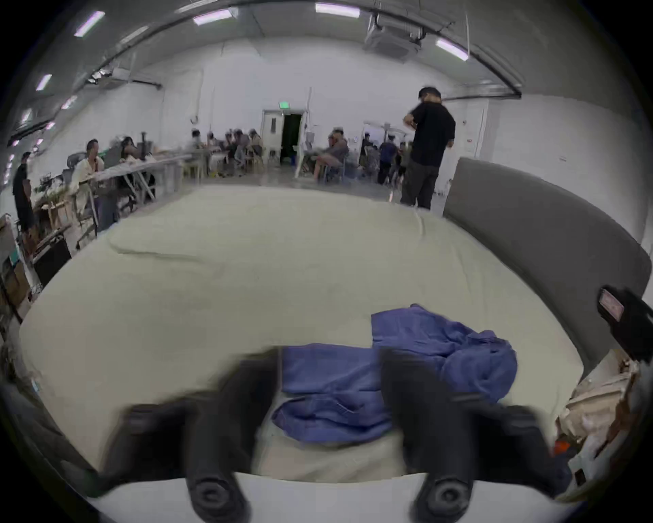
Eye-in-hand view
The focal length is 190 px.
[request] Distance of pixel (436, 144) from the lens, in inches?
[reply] 60.7 in
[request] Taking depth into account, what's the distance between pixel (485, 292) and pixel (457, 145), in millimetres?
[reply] 8738 mm
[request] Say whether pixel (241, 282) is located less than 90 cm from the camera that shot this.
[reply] yep
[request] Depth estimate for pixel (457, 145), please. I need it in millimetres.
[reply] 5851 mm
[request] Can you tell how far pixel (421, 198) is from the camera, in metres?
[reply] 1.887 m
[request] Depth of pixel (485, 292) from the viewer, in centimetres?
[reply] 50.0 cm
